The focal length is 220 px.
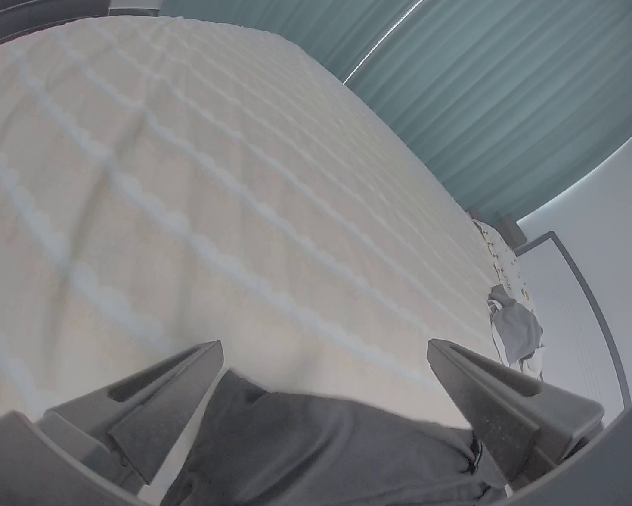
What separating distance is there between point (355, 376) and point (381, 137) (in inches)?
31.19

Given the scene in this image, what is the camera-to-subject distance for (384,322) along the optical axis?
0.875 ft

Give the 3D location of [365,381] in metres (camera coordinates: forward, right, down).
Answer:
(0.208, 0.049, 0.131)

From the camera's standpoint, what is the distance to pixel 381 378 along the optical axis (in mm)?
222

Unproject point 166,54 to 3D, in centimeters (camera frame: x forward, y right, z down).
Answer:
(24.5, -25.5, -32.4)

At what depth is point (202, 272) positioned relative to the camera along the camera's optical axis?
0.164 metres

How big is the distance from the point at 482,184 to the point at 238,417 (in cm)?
193.7

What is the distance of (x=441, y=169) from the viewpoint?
1.414 metres

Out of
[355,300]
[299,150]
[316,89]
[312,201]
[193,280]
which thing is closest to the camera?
[193,280]

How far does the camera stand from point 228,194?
8.32 inches

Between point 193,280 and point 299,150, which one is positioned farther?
point 299,150

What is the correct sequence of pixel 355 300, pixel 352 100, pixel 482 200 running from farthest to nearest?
pixel 482 200 → pixel 352 100 → pixel 355 300

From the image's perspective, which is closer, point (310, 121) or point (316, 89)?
point (310, 121)

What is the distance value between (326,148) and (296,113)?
102mm

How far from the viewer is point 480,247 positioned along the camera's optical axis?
96.8 cm

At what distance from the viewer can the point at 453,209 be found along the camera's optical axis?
0.949 meters

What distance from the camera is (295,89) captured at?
0.470 m

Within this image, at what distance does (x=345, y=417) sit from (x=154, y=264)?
7.66 inches

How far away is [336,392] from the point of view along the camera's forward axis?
0.600 ft

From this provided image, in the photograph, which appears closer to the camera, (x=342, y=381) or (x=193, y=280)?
(x=193, y=280)

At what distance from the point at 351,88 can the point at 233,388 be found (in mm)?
1592

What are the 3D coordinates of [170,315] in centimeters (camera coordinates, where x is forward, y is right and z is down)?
(13.6, -9.9, 4.4)

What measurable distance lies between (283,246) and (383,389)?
0.610 ft
